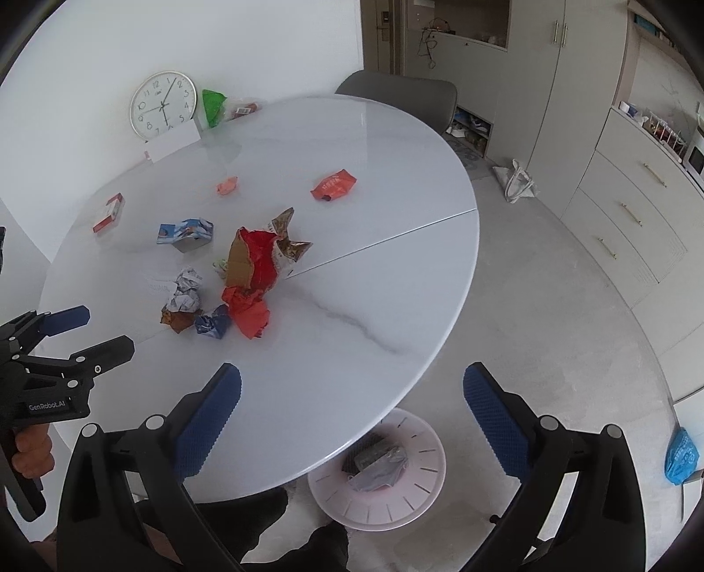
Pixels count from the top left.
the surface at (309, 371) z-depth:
0.295 m
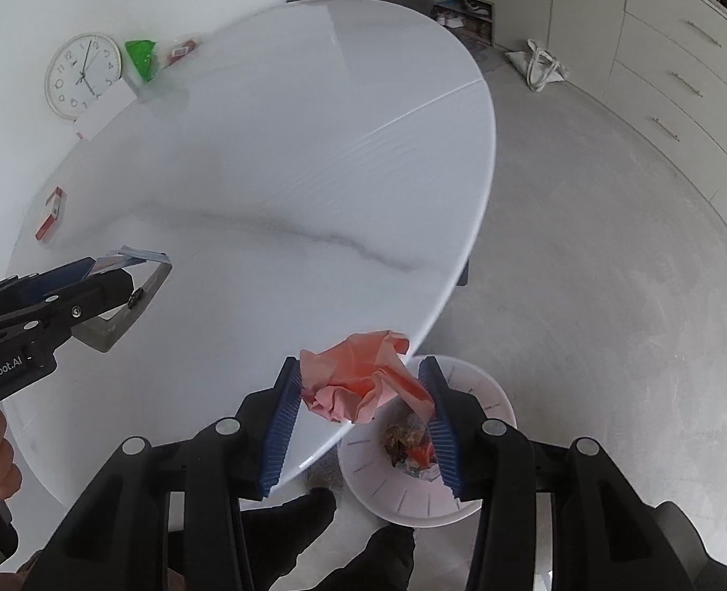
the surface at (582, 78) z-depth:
1.152 m
